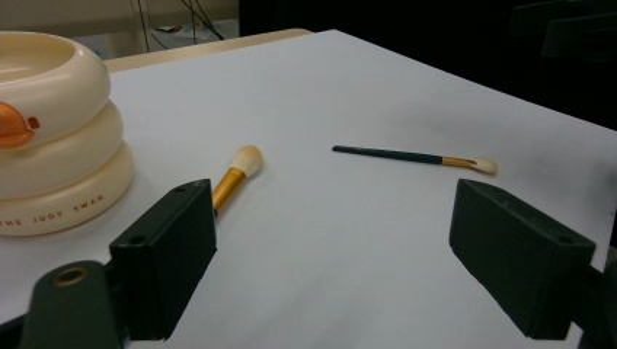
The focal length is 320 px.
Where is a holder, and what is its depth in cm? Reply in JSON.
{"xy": [51, 146], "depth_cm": 16.9}
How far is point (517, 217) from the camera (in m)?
0.073
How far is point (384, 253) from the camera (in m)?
0.223
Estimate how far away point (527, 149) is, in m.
0.354
